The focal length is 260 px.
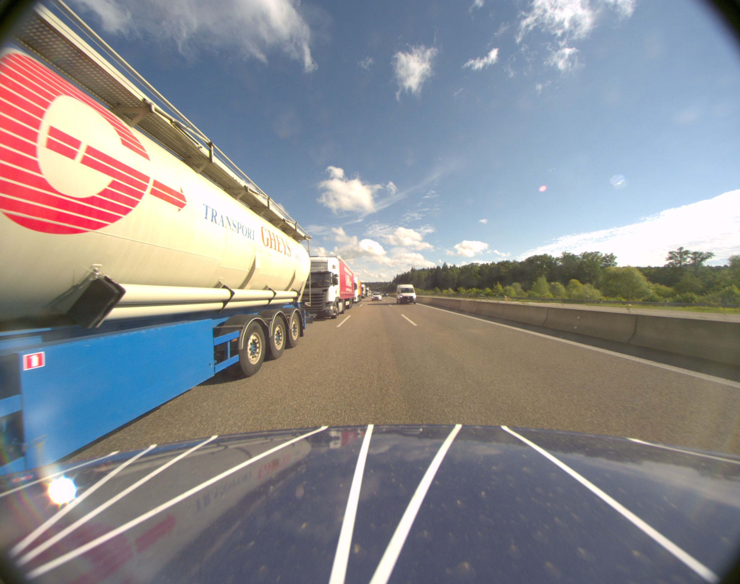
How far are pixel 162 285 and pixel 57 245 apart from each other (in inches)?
45.2

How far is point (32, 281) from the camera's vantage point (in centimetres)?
191

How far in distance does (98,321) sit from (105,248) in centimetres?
64

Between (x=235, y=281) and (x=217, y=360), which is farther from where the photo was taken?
(x=235, y=281)

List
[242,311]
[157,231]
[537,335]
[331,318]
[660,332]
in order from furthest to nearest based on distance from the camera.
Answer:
[331,318] → [537,335] → [660,332] → [242,311] → [157,231]

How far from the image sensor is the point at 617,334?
735 cm

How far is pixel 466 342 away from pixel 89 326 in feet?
27.9

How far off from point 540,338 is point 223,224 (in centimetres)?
973

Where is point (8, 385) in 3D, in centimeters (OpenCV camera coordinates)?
(-232, 57, 166)

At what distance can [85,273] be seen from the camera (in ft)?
7.27

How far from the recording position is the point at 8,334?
209 centimetres

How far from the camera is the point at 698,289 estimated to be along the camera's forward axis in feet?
139

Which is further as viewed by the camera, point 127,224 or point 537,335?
point 537,335

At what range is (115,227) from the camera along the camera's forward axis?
232 centimetres

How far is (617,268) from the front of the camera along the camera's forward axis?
47.8 meters

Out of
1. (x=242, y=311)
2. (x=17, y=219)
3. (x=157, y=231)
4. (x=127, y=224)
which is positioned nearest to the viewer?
(x=17, y=219)

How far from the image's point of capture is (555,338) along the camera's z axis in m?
8.90

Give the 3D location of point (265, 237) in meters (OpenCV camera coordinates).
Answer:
(-2.29, -1.24, 5.63)

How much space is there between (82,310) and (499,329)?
11898 millimetres

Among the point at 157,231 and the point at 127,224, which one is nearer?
the point at 127,224

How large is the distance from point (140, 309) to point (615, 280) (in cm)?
6657

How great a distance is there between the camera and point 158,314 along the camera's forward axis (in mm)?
2883

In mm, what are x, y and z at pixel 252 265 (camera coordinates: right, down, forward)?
(-2267, -559, 4955)
